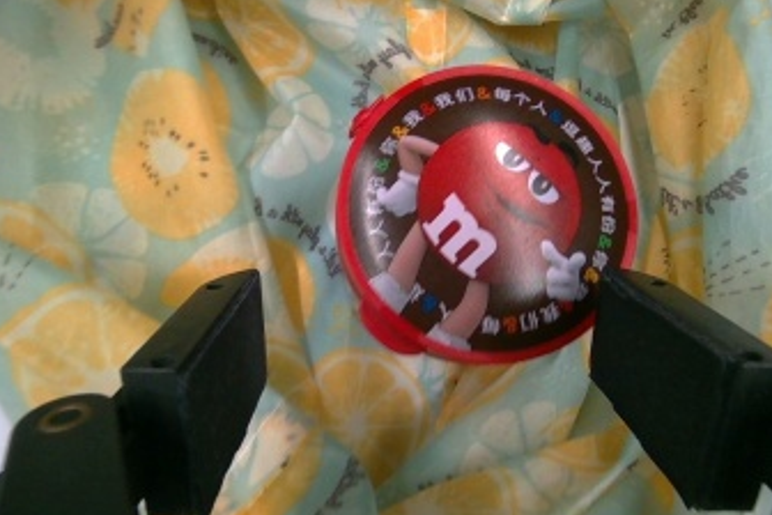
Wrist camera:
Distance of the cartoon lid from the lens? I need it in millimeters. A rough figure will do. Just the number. 102
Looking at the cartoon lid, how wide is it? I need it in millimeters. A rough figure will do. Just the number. 63
